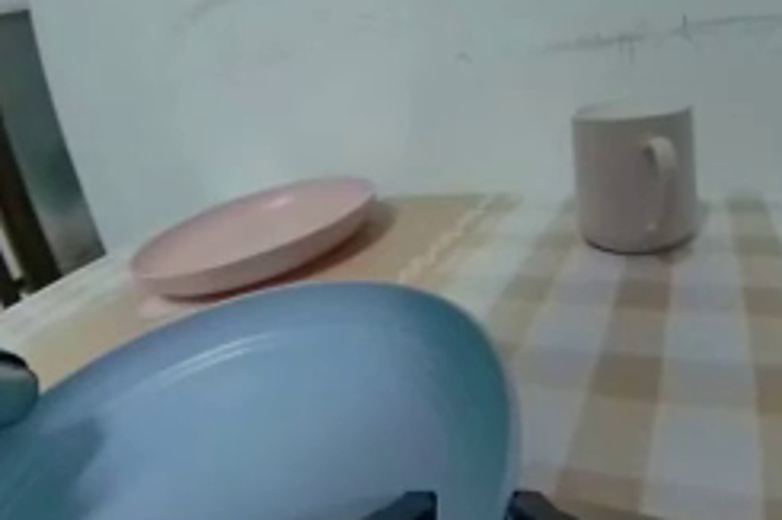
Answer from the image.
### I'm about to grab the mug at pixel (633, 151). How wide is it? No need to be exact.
77 millimetres

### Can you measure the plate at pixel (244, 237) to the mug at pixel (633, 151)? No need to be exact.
421 millimetres

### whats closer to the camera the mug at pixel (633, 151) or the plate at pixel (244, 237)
The mug

